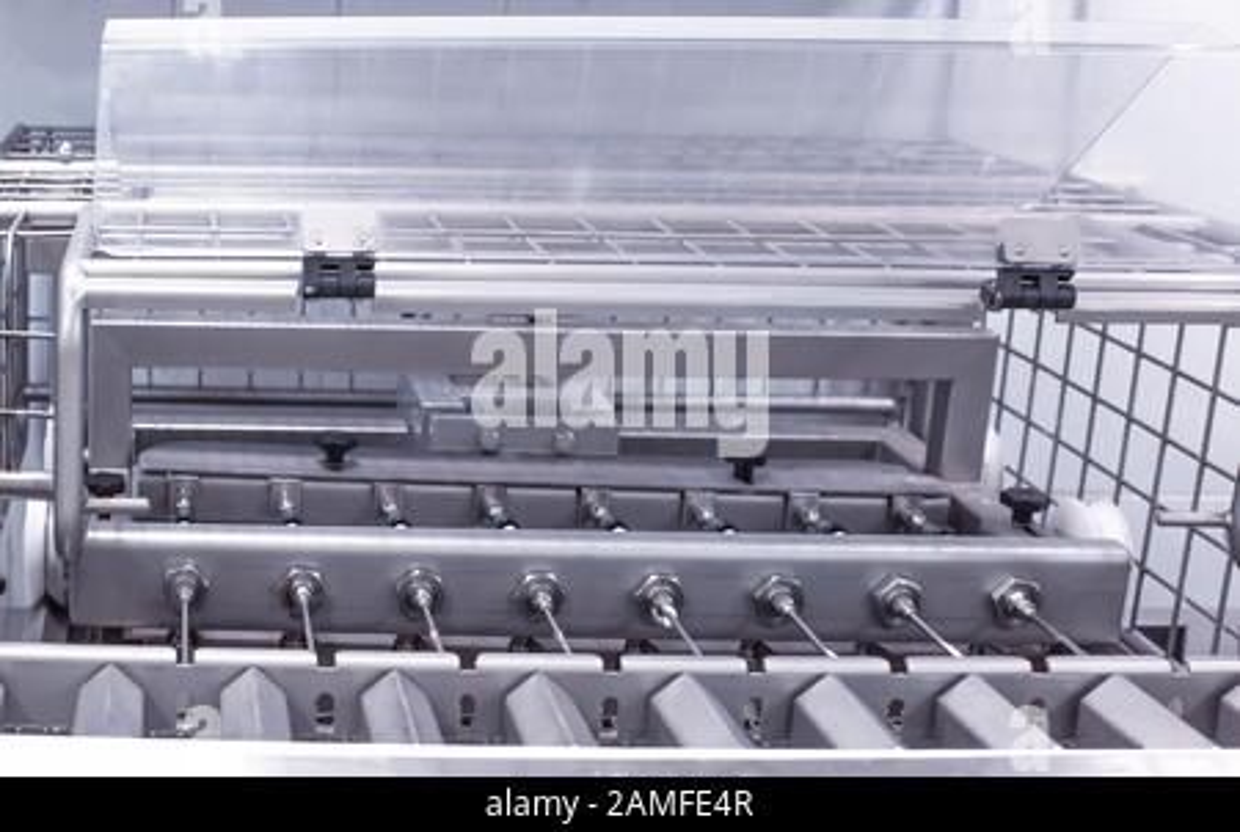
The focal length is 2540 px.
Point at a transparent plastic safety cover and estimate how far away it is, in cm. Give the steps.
Location: (610, 108)
Edge pixels: (97, 125), (1213, 42)
Apparent size = sqrt((1213 - 97)^2 + (125 - 42)^2) = 1119 px
Real size: about 90.0 cm
Distance = focal length * real size / apparent size = 2540 * 90.0 / 1119 = 204.3 cm
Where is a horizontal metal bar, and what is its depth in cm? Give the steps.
Location: (599, 582)
Edge pixels: (78, 574), (1120, 582)
Apparent size = sqrt((1120 - 78)^2 + (582 - 574)^2) = 1042 px
Real size: about 80.7 cm
Distance = focal length * real size / apparent size = 2540 * 80.7 / 1042 = 196.7 cm
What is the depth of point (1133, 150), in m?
2.412
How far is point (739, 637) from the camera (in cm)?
199.8
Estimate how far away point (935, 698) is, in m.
1.783
